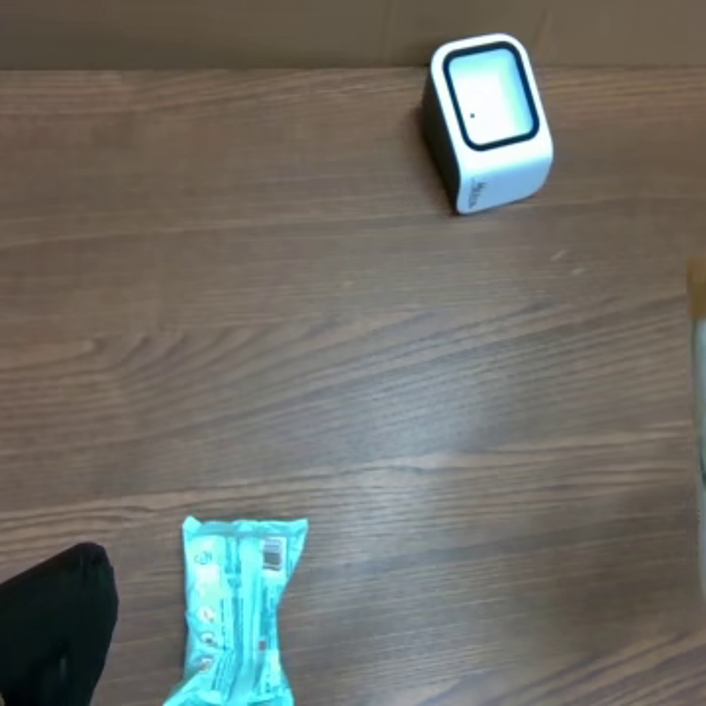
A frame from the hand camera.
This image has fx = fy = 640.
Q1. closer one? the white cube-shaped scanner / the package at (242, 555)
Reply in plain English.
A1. That would be the package.

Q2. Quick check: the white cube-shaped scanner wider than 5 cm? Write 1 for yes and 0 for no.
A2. 1

